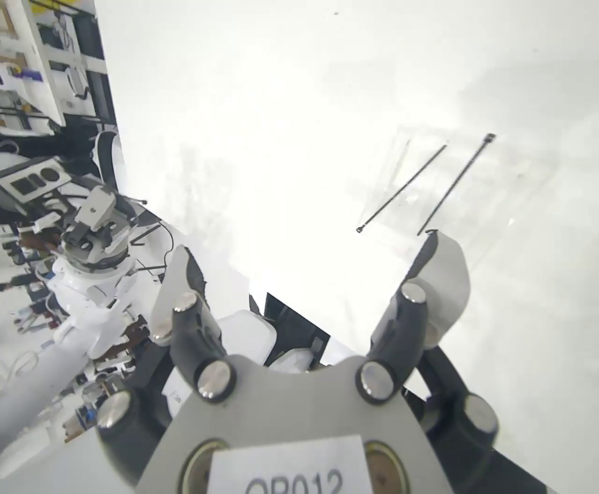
### Please tell me the depth of pixel 313,143 as seen from the camera.
24.2 centimeters

### Measure pixel 161,90 to pixel 84,108, straight line.
278.3 centimeters

### Distance from camera to pixel 84,108: does it exceed 160 centimeters? True or false?
true

### Looking at this photo, what's the depth of pixel 68,200?
27.9 centimeters

### From the camera, how far is pixel 203,204?
40.0 centimeters

### Is the camera more than 70 centimeters away from pixel 220,108? True or false?
false

### camera to pixel 161,90 distance pls
37.0 centimeters

